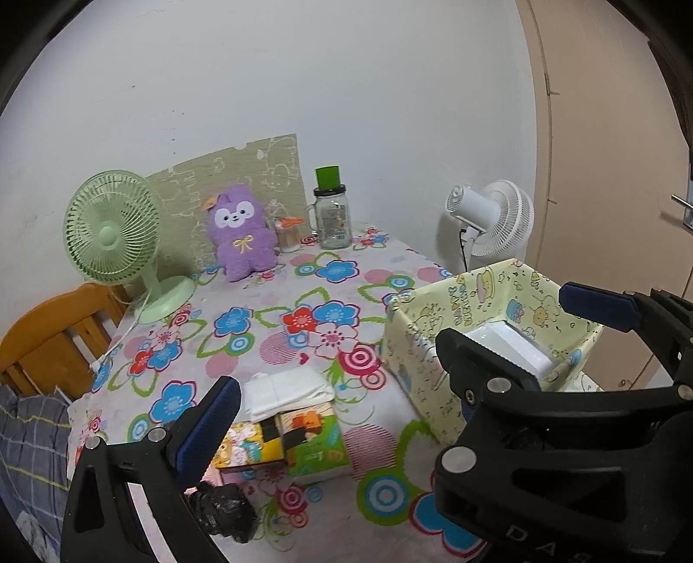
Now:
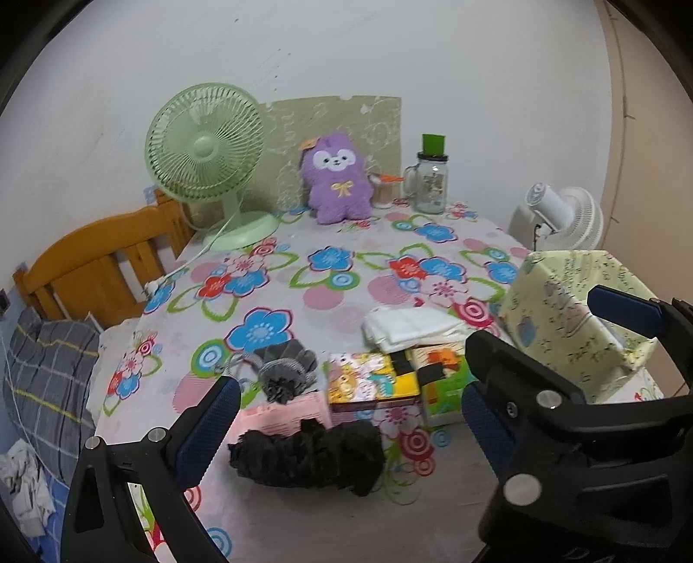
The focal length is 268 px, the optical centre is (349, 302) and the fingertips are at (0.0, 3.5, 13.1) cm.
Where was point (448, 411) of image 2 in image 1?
[307, 473]
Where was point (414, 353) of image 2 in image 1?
[281, 419]
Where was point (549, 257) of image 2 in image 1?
[422, 294]
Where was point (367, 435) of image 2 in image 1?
[231, 497]
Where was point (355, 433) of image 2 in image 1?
[222, 496]
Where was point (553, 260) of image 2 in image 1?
[428, 296]
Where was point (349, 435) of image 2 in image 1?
[217, 497]
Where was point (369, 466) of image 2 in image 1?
[239, 520]
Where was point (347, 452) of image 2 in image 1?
[220, 509]
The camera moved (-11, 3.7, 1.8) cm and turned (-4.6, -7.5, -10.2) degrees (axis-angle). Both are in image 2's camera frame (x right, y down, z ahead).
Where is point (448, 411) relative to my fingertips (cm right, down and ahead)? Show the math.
Match in image 1: (307, 473)
Lens distortion: too large to triangulate
Depth by eye ≈ 18.5 cm
Right of the camera ≈ 7.7 cm
Down from the camera ≈ 8.4 cm
From the fingertips = (right, down, depth) - fingertips = (7.7, 8.4, 18.5) - (0.0, 3.5, 13.1) = (7.7, 4.9, 5.4) cm
Would the fingertips close on that exact spot? no
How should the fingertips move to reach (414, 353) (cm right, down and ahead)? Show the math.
Match in image 1: (281, 419)
Lens distortion: too large to triangulate
Depth by eye ≈ 23.3 cm
Right of the camera ≈ 5.8 cm
Down from the camera ≈ 4.6 cm
From the fingertips = (right, down, depth) - fingertips = (5.8, 4.6, 23.3) - (0.0, 3.5, 13.1) = (5.8, 1.1, 10.2) cm
Would the fingertips close on that exact spot? no
